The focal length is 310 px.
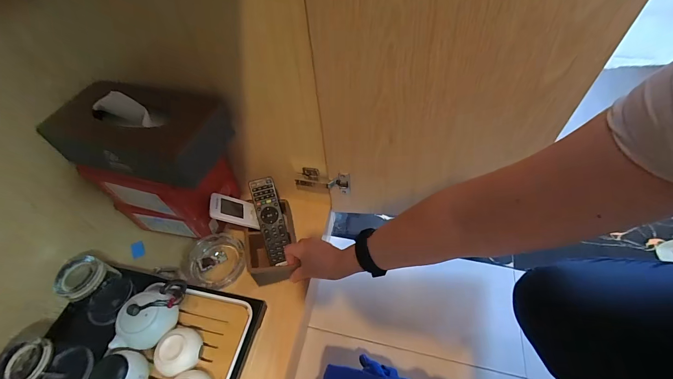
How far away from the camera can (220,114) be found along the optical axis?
535 mm

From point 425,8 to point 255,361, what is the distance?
549mm

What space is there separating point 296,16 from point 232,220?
34.1 centimetres

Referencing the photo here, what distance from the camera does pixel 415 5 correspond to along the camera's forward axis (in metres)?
0.33

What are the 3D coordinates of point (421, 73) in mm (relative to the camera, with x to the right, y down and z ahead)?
(109, -150, 396)

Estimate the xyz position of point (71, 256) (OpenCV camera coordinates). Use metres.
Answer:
(-0.451, 0.114, 0.521)

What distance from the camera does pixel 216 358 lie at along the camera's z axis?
46.8cm

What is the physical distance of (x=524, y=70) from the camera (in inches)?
14.87

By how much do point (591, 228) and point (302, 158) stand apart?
17.11 inches

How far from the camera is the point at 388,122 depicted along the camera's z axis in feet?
1.54

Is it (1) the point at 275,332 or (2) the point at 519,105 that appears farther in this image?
(1) the point at 275,332

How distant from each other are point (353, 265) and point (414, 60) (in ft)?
0.97

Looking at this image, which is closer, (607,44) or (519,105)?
(607,44)

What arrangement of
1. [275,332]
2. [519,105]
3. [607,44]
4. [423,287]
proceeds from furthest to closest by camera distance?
[423,287] → [275,332] → [519,105] → [607,44]

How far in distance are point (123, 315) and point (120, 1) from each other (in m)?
0.43

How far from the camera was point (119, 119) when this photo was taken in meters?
0.48

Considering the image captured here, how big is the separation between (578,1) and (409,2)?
174 millimetres

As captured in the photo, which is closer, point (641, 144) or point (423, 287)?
point (641, 144)

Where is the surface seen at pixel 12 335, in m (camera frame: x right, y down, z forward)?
(-0.481, 0.217, 0.456)

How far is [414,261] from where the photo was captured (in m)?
0.41

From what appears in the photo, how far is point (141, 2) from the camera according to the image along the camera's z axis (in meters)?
0.39

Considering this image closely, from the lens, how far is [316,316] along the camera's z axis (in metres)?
0.60

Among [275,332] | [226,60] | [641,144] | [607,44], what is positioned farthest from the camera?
[275,332]
